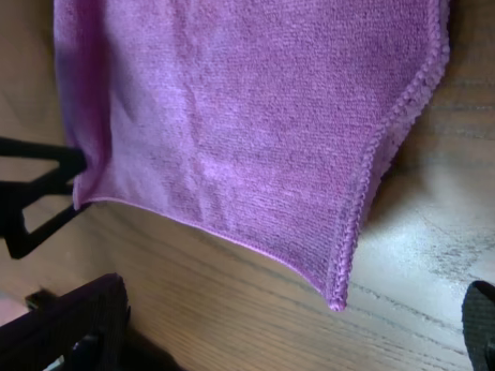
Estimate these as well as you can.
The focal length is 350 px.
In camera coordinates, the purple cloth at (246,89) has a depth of 19 cm.
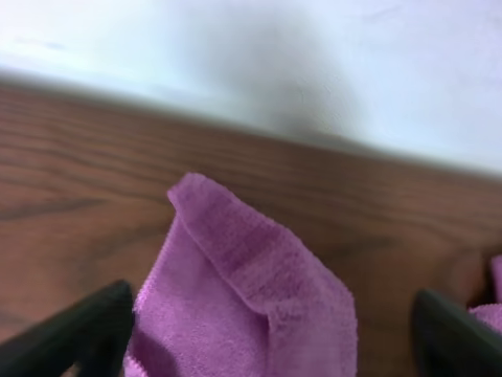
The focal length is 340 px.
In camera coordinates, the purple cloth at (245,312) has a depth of 19 cm.
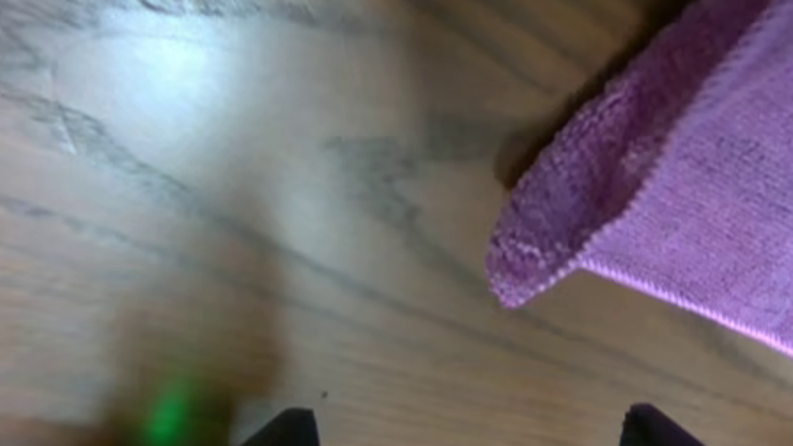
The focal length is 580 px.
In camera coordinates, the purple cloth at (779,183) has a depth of 17 cm.
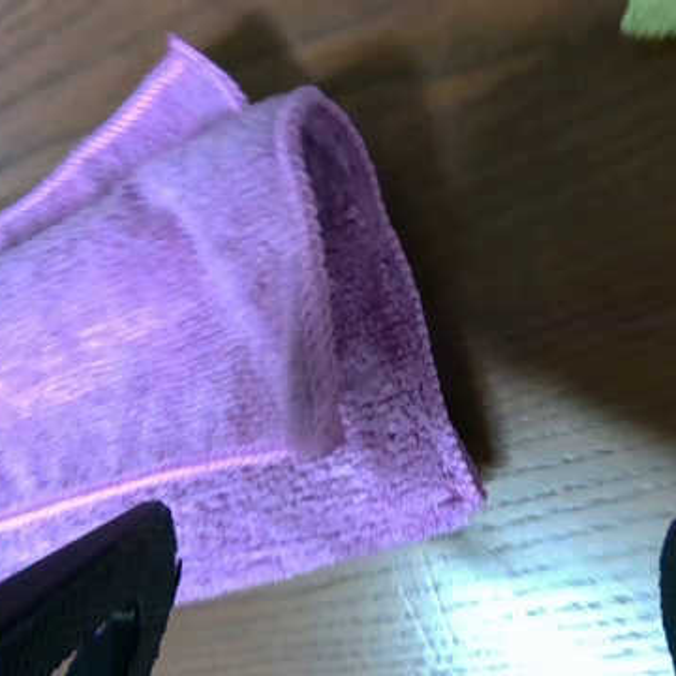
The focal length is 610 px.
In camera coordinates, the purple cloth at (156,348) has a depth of 14 cm.
